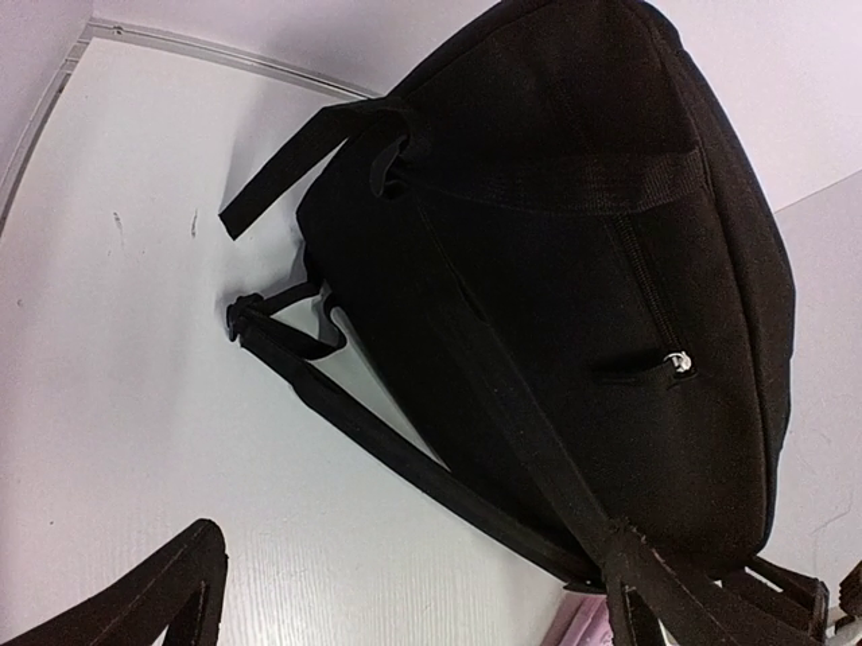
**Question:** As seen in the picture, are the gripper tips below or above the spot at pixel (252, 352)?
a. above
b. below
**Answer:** b. below

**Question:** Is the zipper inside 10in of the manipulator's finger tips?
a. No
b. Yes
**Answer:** b. Yes

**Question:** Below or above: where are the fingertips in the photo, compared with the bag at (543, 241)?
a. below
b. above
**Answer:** a. below

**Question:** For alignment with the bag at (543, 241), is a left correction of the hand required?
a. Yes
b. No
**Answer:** b. No

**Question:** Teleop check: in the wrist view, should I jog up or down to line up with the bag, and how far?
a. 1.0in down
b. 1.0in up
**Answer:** b. 1.0in up

